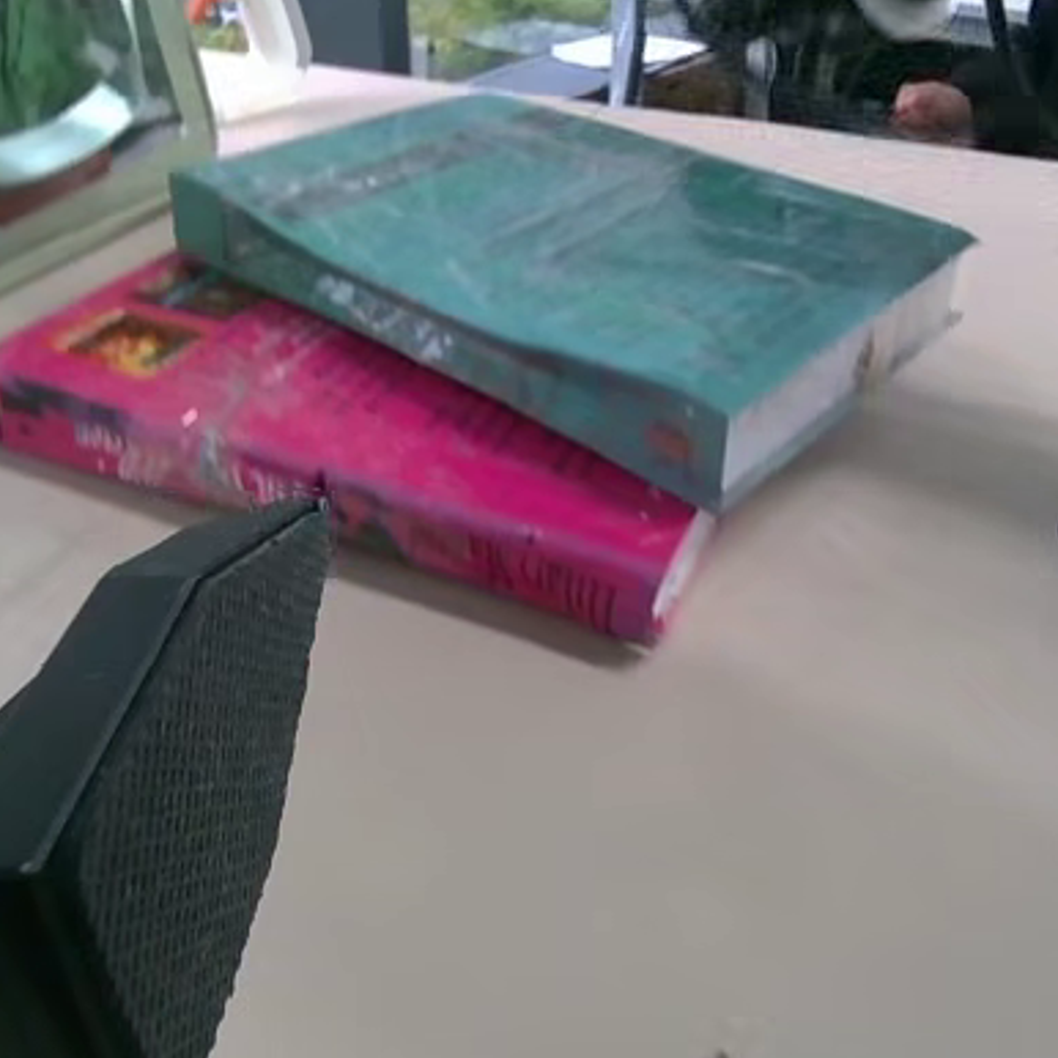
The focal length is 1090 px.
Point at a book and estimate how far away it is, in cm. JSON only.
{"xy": [683, 308], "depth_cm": 31.7}
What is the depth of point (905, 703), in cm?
25.7
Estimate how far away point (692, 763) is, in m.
0.239
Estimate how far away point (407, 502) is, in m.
0.288
